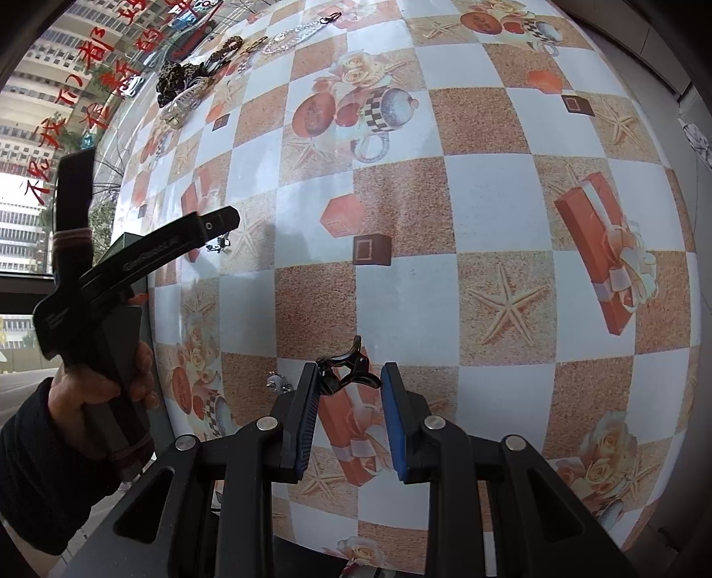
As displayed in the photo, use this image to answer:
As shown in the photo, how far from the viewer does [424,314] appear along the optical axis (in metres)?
0.16

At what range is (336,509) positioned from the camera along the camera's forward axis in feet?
0.58

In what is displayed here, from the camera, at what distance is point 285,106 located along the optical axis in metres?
0.21

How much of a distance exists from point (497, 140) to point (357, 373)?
0.17 metres

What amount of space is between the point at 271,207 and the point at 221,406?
183 millimetres

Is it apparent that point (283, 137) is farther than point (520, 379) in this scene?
Yes

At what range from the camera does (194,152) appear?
25.6 centimetres

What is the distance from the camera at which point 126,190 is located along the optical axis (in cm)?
33.3

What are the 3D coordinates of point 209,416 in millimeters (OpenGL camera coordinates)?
(-138, -112, -229)

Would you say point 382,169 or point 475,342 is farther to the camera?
point 382,169

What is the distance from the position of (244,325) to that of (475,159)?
21.1 centimetres

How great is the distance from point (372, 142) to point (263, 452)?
195 mm

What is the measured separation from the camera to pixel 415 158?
6.35 inches

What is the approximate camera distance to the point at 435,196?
15.7 cm

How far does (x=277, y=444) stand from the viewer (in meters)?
0.07

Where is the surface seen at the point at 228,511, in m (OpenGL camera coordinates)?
(-0.025, -0.043, -0.041)

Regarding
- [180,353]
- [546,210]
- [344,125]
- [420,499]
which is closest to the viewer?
[546,210]
